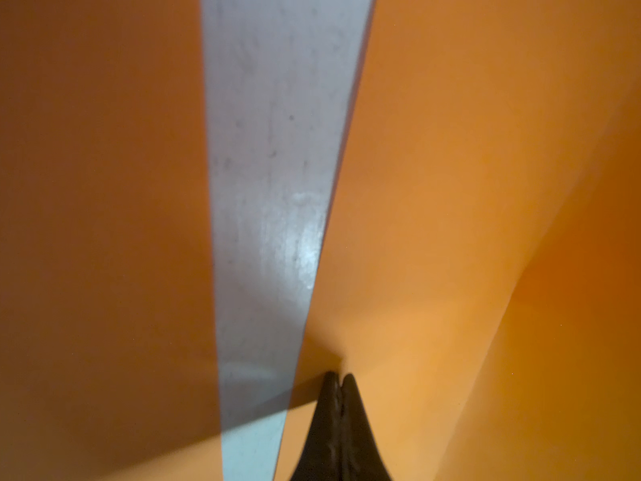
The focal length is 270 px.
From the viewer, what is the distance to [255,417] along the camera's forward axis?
8.8 cm

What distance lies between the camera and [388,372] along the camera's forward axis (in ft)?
0.341

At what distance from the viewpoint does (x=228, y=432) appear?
8.6 cm

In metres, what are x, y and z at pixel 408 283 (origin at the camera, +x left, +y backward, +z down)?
(-0.029, -0.088, 0.013)

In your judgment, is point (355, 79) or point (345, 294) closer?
point (355, 79)

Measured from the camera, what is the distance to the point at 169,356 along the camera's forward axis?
66mm

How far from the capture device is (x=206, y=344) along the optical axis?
69 mm

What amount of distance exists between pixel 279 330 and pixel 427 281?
0.051 m

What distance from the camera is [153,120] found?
46 mm

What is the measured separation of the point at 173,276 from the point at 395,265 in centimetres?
5.9

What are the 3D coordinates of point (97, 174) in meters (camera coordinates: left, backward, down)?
(0.037, -0.046, -0.010)

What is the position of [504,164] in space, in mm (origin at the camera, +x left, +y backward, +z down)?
(-56, -78, -22)

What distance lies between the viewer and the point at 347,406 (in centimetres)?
7.7

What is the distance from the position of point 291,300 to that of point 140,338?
34 millimetres

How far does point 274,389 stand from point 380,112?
0.081 m

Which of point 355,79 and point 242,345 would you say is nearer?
point 355,79

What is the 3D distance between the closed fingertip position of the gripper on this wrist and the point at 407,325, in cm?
3.3

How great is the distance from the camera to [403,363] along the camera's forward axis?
0.105 meters

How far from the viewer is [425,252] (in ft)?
0.277

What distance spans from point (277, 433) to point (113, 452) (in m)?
0.046

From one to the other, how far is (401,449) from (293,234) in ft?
0.410

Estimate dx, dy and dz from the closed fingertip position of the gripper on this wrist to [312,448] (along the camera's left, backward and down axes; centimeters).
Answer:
(0.7, 3.1, -0.3)

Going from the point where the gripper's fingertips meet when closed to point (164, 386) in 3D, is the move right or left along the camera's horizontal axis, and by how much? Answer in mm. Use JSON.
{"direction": "left", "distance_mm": 44}
